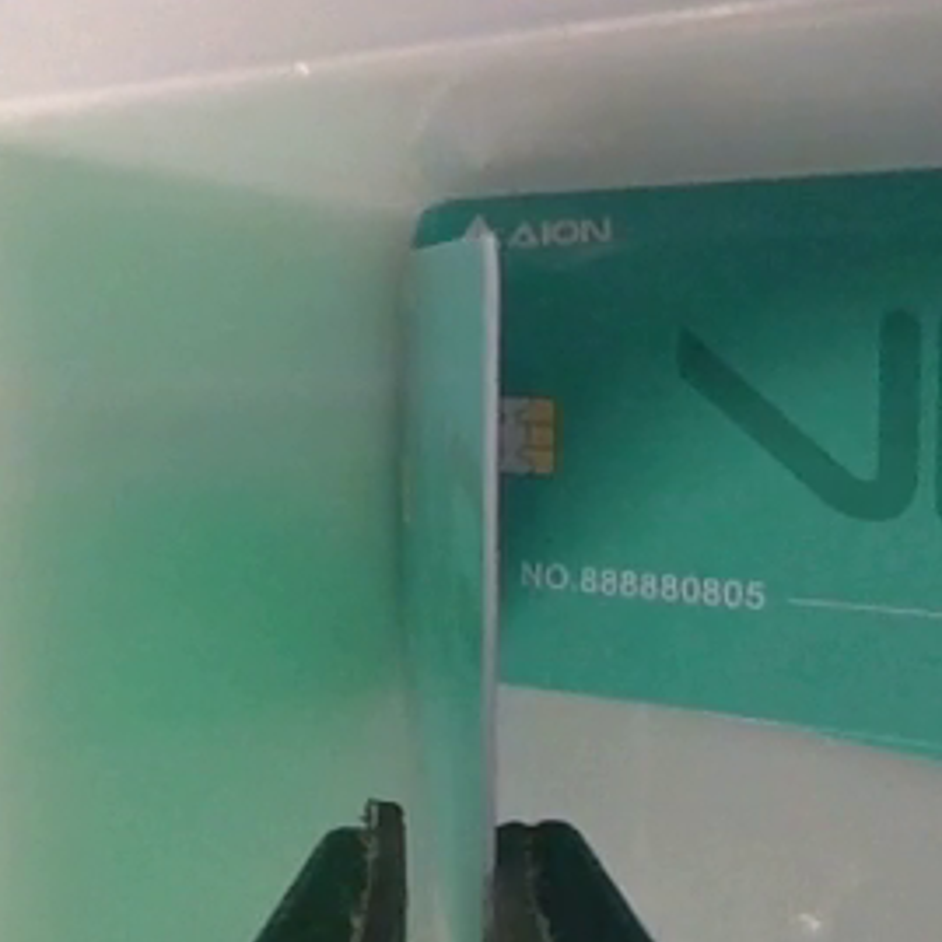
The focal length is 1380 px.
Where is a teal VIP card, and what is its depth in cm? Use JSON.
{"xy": [919, 460], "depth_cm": 12.8}
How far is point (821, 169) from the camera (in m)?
0.130
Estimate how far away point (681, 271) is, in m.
0.140
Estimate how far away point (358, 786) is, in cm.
16.1
